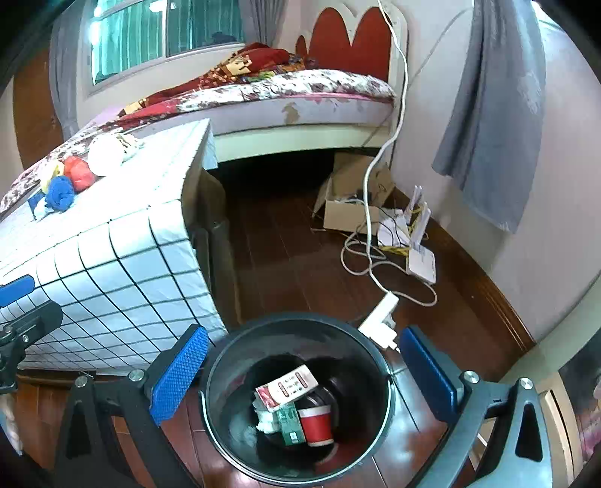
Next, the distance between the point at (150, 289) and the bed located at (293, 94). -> Straight line: 72.6 cm.
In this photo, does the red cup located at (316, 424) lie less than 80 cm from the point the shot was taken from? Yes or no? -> Yes
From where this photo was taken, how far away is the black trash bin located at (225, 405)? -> About 28.5 cm from the camera.
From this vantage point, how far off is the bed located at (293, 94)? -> 62.3 cm.
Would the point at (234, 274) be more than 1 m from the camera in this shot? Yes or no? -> No
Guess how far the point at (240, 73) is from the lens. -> Roughly 105.5 cm.
